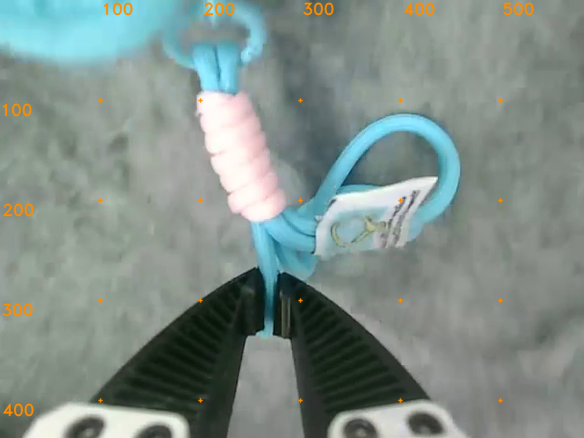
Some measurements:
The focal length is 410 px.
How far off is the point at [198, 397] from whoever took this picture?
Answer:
About 8.3 cm.
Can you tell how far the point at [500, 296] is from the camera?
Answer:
About 16.6 cm.
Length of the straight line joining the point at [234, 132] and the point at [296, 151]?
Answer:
About 4.1 cm.
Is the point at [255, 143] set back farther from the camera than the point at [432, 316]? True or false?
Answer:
False.
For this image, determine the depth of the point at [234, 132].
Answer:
About 10.6 cm.
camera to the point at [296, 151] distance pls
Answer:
About 14.3 cm.
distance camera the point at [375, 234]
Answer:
About 14.0 cm.
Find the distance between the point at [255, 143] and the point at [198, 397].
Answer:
About 6.3 cm.
